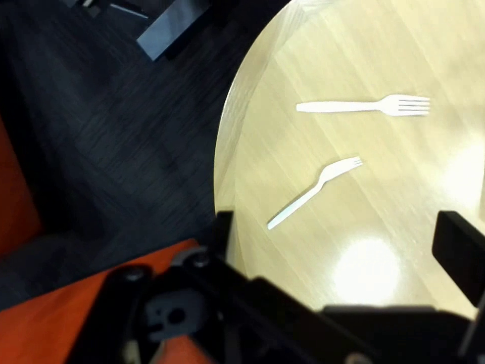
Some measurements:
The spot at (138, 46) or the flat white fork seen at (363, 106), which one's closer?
When the flat white fork seen at (363, 106) and the spot at (138, 46) are compared by distance to the camera, the closer is the flat white fork seen at (363, 106).

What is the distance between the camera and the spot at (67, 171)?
The depth at the spot at (67, 171) is 116.6cm.

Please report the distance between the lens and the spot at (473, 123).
The spot at (473, 123) lies at roughly 44.4cm from the camera.

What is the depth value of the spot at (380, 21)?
The z-distance from the camera to the spot at (380, 21) is 43.2cm.

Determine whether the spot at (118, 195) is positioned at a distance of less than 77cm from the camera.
no

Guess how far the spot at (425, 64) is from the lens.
By my estimate, the spot at (425, 64) is 43.6cm from the camera.

